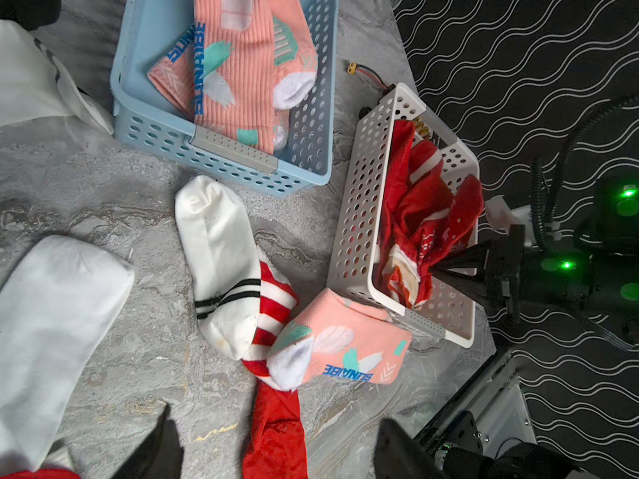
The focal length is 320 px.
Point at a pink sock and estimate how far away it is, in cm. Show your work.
Position in the image: (235, 30)
Edges: (195, 72), (274, 72)
Size in pixels = 274 − 195 = 79 px
True size ≈ 8.0 cm
Distance = focal length × true size ÷ size in pixels = 320 × 8.0 ÷ 79 = 32.4 cm
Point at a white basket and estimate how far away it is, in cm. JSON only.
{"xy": [351, 284], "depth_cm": 36.3}
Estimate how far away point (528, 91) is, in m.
0.528
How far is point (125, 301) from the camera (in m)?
0.279
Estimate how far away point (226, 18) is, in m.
0.325
